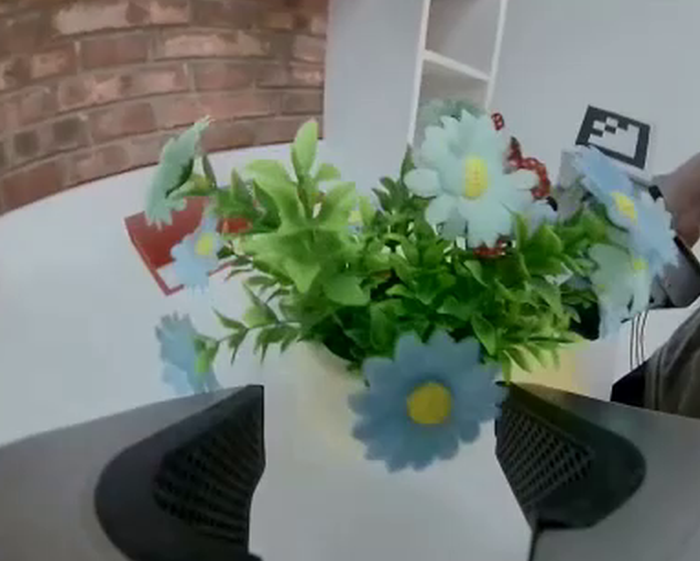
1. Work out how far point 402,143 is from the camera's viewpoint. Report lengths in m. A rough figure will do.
Around 0.41 m
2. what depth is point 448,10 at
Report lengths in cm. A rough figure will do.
Around 45 cm
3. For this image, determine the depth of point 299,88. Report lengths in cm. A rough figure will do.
Around 54 cm
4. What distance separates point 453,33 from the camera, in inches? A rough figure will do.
Around 18 in
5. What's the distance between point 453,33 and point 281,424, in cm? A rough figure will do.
Around 78 cm
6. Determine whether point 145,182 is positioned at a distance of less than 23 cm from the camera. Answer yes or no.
No
